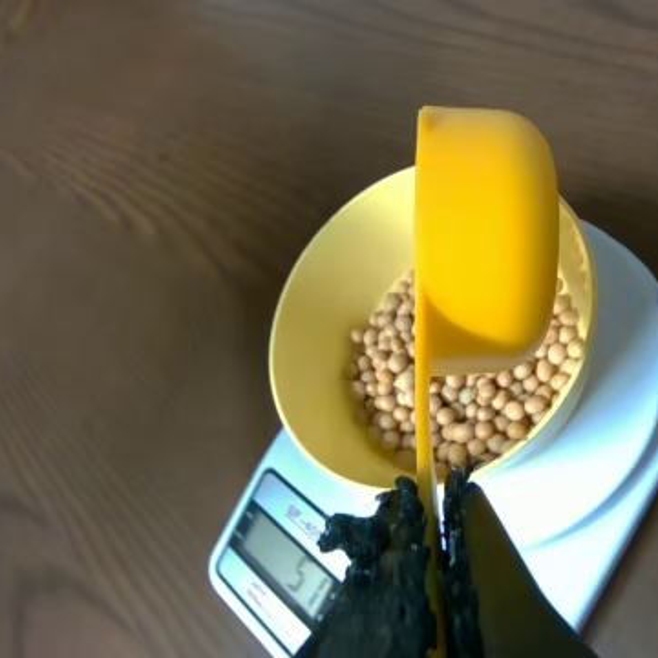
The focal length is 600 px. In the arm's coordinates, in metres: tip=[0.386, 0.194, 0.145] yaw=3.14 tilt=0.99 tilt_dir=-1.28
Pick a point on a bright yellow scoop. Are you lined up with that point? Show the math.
Bright yellow scoop: pixel (481, 218)
Going straight down, the gripper lands at: (574, 600)
Error right in the picture ≈ 0.017 m (measured parallel to the ground, though from here the point appears left of the landing spot)
Error up in the picture ≈ 0.055 m
Picture right, in the arm's axes = (cos(yaw), sin(yaw)) = (cos(3.14), sin(3.14)) = (-1.000, 0.002)
Picture up, in the arm's axes = (-sin(yaw), cos(yaw)) = (-0.002, -1.000)
Move = error right × picture right + error up × picture up = 0.017 × (-1.000, 0.002) + 0.055 × (-0.002, -1.000) = (-0.017, -0.055) m
Target = tip + move = (0.386, 0.194) + (-0.017, -0.055) = (0.369, 0.139) m
Distance to move = √((-0.017)² + (-0.055)²) = 0.058 m
Lined up (within 0.02 m)? 0.058 ≥ 0.02, so no
